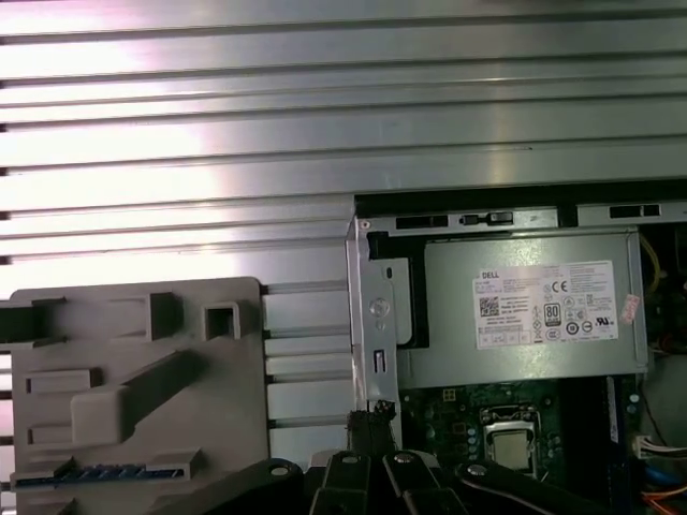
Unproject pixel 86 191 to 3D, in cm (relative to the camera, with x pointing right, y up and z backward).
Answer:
(-23.0, 6.5, -38.0)

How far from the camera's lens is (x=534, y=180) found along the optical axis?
1.275 ft

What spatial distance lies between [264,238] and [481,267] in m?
0.21

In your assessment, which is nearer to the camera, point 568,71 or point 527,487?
point 527,487

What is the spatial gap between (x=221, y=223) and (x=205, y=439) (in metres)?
0.19

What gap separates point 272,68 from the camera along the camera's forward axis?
15.22 inches

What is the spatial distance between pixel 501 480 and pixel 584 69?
41.7 cm

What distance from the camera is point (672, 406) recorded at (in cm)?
38.3

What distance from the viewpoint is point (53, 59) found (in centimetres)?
38.4

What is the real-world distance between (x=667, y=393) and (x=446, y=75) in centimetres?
35.4

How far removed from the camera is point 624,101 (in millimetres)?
392

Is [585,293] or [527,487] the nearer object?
[527,487]

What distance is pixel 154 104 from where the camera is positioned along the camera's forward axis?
0.38m

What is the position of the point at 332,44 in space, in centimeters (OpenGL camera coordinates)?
(-0.9, 20.0, -38.7)

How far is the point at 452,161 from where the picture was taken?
387 millimetres

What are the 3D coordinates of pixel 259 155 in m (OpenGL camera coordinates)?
(-0.075, 0.098, -0.384)

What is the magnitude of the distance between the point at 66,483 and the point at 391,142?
399 millimetres

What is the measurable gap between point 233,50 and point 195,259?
193 mm

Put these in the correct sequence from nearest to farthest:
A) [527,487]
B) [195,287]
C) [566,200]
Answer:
1. [527,487]
2. [566,200]
3. [195,287]

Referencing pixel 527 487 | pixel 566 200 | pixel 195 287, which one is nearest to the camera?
pixel 527 487

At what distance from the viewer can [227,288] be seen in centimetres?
37.4

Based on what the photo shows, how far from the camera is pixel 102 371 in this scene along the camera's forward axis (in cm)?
36.8
